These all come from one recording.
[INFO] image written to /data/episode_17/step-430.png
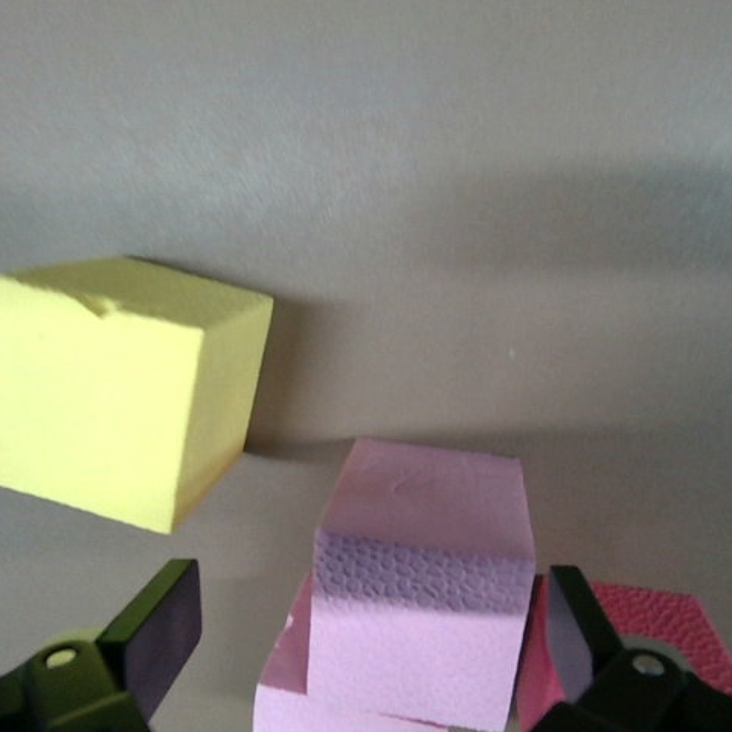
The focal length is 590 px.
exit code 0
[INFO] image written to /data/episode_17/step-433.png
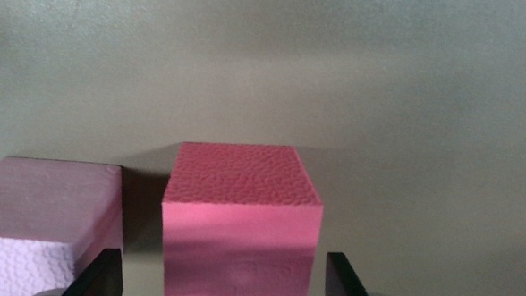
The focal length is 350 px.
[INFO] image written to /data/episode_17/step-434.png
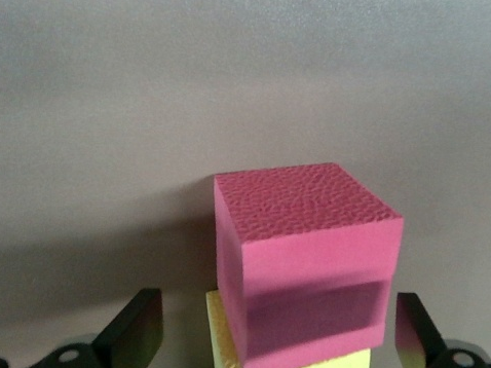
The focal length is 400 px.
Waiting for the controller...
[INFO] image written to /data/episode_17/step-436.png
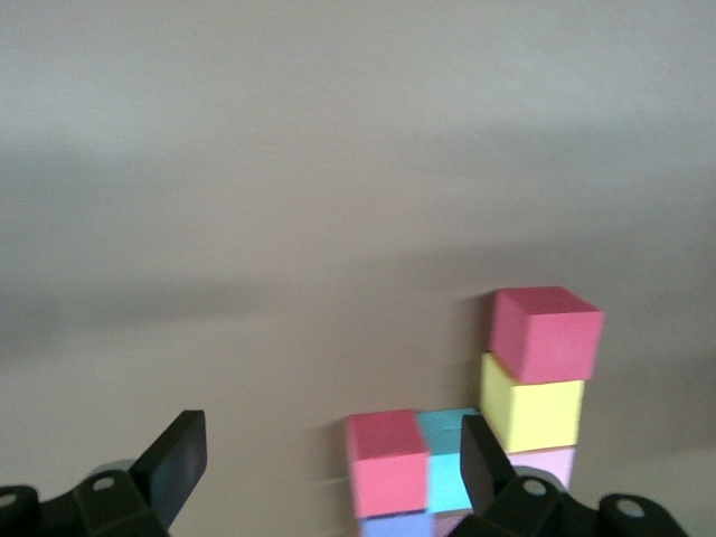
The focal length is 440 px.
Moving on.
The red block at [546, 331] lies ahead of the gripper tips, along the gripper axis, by 16.1 cm.
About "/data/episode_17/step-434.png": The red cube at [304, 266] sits 4.4 cm from the gripper's fingertips.
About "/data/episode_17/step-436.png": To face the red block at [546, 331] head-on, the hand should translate 14.9 cm right and 0.4 cm up.
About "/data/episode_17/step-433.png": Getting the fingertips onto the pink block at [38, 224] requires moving 7.1 cm left, 3.2 cm up and 2.8 cm back.
